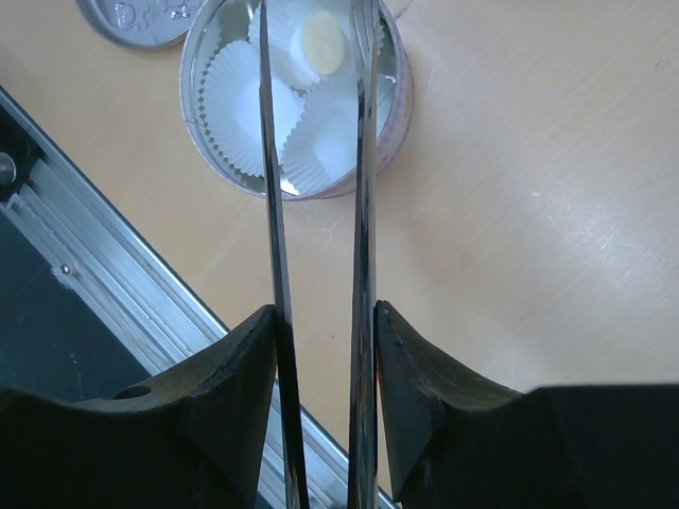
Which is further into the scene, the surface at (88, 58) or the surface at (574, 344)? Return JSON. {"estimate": "surface at (88, 58)"}
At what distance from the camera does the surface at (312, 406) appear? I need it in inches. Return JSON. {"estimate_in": 13.2}
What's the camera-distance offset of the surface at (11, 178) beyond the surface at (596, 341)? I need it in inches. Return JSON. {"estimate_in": 4.0}
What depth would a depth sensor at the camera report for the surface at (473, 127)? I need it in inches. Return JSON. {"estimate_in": 10.5}
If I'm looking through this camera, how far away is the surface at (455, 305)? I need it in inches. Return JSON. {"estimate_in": 11.4}
